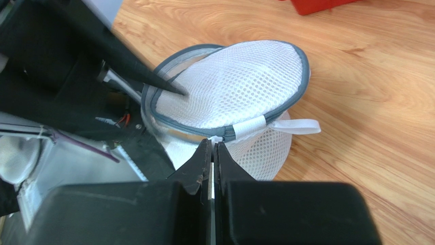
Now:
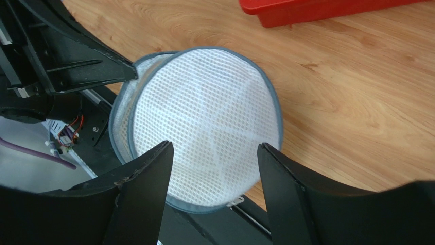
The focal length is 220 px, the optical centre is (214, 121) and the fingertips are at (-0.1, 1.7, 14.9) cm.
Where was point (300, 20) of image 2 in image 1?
[342, 2]
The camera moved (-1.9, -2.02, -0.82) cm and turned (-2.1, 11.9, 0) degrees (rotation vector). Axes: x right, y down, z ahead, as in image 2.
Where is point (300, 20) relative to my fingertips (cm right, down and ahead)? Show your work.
In image 1: (342, 2)
Lens distortion: small
Without the rotation = (342, 2) rotated by (2.1, -11.9, 0) degrees = (289, 3)
Shift in y = 3 - 20 = -17 px
Pixels from centre = 3 - 121 = -118 px
Depth = (focal length * move down - pixels from centre * move ahead) / shift = (220 * (-2.02) - (-118) * (-0.82)) / (-17) = (-444.4 - 96.76) / (-17) = -541.16 / (-17) = 31.8 cm
Right of the camera ≈ 12.6 cm
Down from the camera ≈ -14.8 cm
Offset = (right, down, depth) - fingertips = (12.6, -14.8, 31.8) - (-0.1, 1.7, 14.9) = (12.7, -16.5, 16.9) cm
Would closing now pinch that exact spot? no
